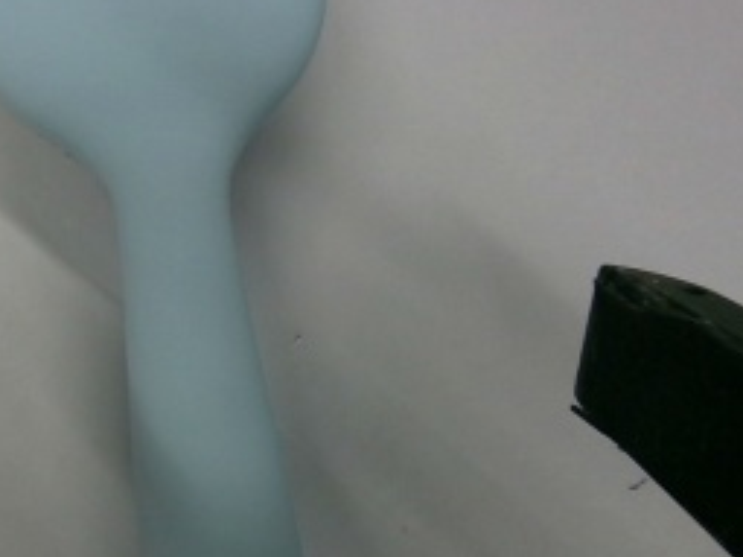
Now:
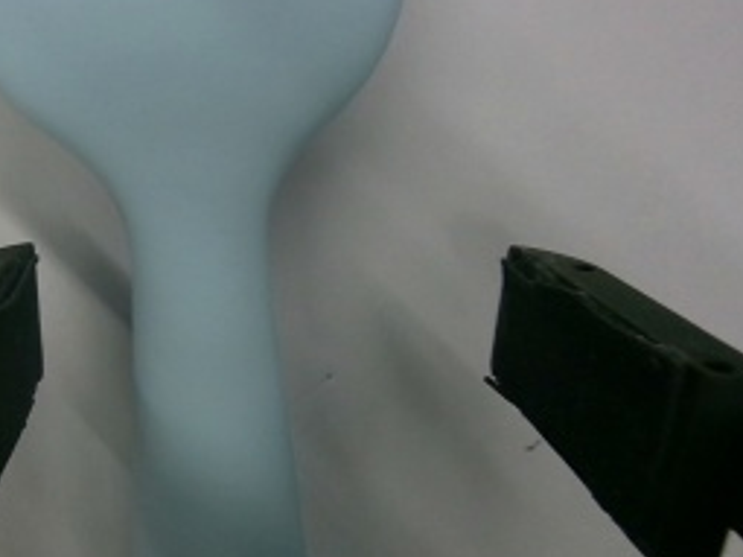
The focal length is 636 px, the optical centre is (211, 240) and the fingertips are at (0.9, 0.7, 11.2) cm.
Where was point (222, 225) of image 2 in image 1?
[191, 198]
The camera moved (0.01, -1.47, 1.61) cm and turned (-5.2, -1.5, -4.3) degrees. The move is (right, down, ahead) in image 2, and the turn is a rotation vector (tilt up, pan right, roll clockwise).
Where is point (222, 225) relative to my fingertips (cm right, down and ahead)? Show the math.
Match in image 1: (191, 198)
Lens distortion: small
Without the rotation = (191, 198) rotated by (5.2, 1.5, 4.3) degrees = (213, 139)
Shift in y = 139 - 225 = -86 px
Pixels from centre = 139 - 240 = -101 px
Depth = (focal length × move down - pixels from centre × move ahead) / shift = (636 × (-1.47) - (-101) × 1.61) / (-86) = (-934.92 - (-162.61)) / (-86) = -772.31 / (-86) = 9.0 cm
Right of the camera = (x - centre x) × depth / focal length = (222 - 211) × 9.0 / 636 = 0.2 cm
Down from the camera = (y - centre y) × depth / focal length = (225 - 240) × 9.0 / 636 = -0.2 cm
From the fingertips = (right, down, depth) - fingertips = (0.2, -0.2, 9.0) - (0.9, 0.7, 11.2) = (-0.7, -0.9, -2.2) cm
Between the fingers? maybe
